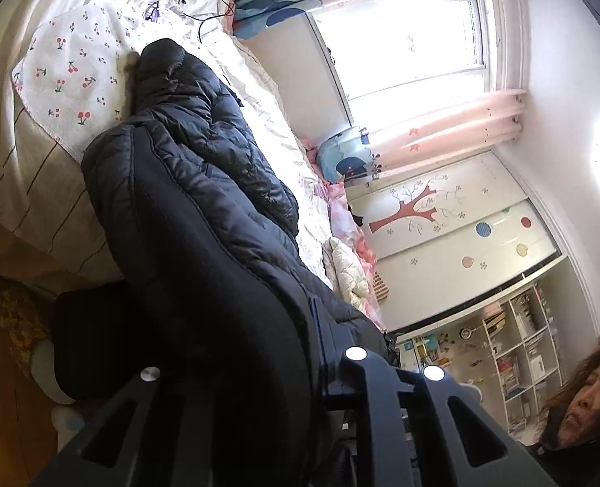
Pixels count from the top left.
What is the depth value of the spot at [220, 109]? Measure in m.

Looks like 0.3 meters.

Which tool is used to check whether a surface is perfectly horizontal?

A spirit level

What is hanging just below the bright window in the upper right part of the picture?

A pink curtain

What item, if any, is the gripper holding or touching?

A black quilted garment

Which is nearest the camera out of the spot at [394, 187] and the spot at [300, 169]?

Should be the spot at [300, 169].

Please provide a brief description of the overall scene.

The photo shows a bedroom at a tilted angle, with a black quilted garment stretched across a bed with light-coloured bedding towards the gripper. Behind the bed are a bright window, a pink curtain, light panels decorated with a red tree and coloured dots, and shelves filled with small items. Part of a person's face is visible at the lower right edge.

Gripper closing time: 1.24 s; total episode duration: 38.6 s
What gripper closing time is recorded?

1.24 s

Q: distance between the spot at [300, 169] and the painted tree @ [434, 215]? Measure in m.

Straight line: 1.4 meters.

